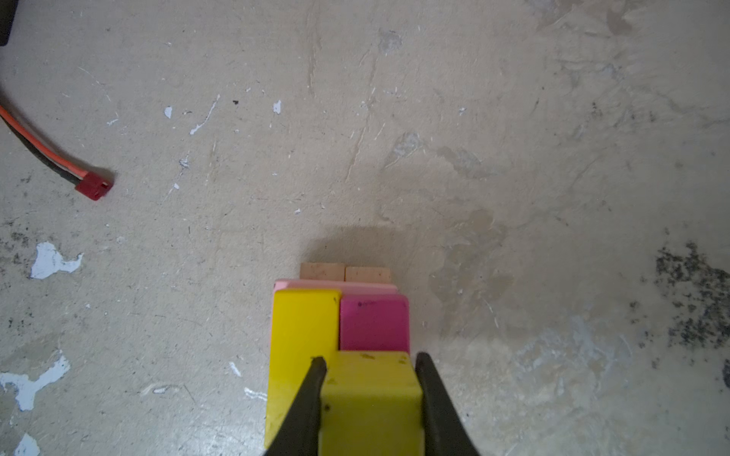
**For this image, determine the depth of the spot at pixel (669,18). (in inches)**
about 6.8 inches

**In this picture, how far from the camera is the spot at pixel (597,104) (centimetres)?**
about 16.6 centimetres

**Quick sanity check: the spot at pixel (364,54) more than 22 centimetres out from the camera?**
nope

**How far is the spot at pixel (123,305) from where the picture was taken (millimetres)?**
about 153 millimetres

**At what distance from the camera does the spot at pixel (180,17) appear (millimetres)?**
about 178 millimetres

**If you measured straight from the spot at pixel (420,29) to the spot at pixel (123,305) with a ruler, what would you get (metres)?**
about 0.249 metres

